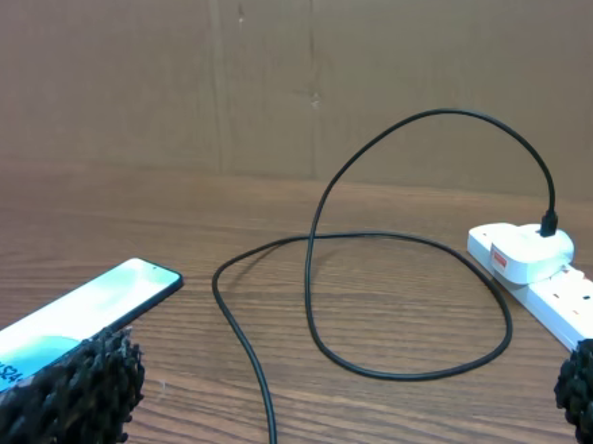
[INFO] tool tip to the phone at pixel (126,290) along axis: 25cm
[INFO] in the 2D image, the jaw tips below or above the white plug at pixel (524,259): Below
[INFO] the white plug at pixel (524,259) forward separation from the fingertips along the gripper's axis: 25cm
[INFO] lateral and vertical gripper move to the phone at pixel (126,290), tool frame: Left by 22cm, then down by 17cm
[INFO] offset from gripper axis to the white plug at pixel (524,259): Right by 14cm, then down by 13cm
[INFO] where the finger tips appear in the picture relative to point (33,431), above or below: Above
